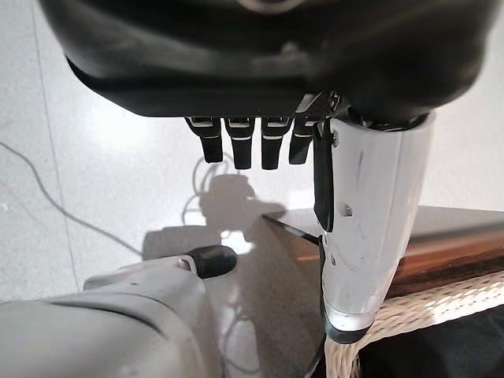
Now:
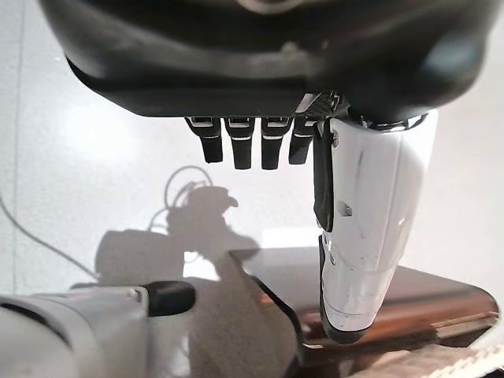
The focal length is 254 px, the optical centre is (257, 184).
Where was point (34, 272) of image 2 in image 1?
[87, 248]
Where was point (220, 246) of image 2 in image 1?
[252, 210]
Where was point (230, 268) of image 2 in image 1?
[265, 231]
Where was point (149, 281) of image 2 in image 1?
[191, 248]
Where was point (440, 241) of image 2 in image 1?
[481, 184]
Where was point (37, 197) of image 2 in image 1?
[78, 181]
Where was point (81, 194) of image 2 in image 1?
[116, 174]
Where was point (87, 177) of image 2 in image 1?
[119, 157]
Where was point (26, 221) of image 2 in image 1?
[72, 204]
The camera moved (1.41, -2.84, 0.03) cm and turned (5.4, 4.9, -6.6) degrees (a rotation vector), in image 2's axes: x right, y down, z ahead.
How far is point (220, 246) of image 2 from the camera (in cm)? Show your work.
Match in image 1: (252, 210)
Lens distortion: small
Corrected for the turn = (252, 210) rotated by (-5.4, -4.9, 6.6) degrees = (226, 233)
Shift in y = 233 − 246 = -13 px
Pixels from centre = 233 − 184 = 49 px
Depth = (focal length × move down − pixels from centre × move ahead) ÷ shift = (254 × (-2.84) − 49 × 0.03) ÷ (-13) = (-721.36 − 1.47) ÷ (-13) = -722.83 ÷ (-13) = 55.6 cm
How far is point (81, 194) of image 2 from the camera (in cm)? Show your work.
Match in image 1: (116, 174)
Lens distortion: small
Corrected for the turn = (116, 174) rotated by (-5.4, -4.9, 6.6) degrees = (87, 180)
Shift in y = 180 − 194 = -14 px
Pixels from centre = 180 − 184 = -4 px
Depth = (focal length × move down − pixels from centre × move ahead) ÷ shift = (254 × (-2.84) − (-4) × 0.03) ÷ (-14) = (-721.36 − (-0.12)) ÷ (-14) = -721.24 ÷ (-14) = 51.5 cm
